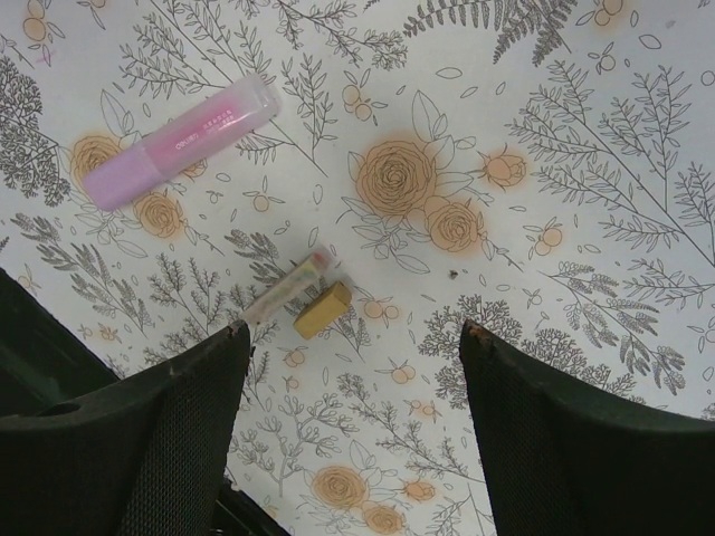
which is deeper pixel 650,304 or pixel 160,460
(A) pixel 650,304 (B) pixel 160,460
A
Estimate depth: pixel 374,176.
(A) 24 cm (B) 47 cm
A
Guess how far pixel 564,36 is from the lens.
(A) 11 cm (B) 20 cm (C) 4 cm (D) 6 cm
B
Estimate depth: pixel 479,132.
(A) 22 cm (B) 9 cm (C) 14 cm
A
